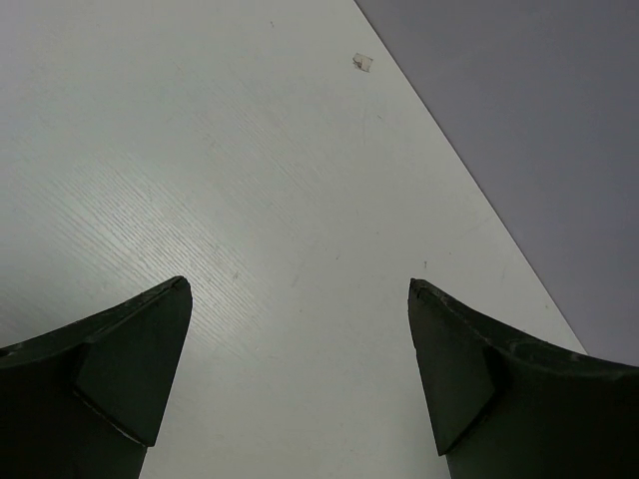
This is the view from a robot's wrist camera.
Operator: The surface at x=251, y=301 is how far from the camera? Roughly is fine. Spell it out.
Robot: Thirty-eight centimetres.
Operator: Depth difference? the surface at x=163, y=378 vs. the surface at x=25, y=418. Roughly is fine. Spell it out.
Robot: Six centimetres.
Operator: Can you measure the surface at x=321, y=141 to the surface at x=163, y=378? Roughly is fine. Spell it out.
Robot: Thirty-six centimetres.
